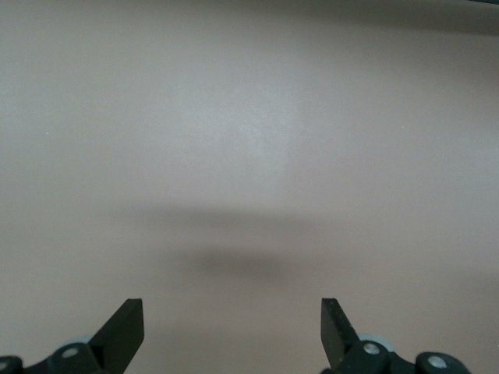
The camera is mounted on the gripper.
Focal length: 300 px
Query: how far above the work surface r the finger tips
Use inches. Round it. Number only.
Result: 13
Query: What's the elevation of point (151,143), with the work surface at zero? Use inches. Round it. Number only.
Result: 0
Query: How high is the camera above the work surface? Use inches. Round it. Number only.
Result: 19
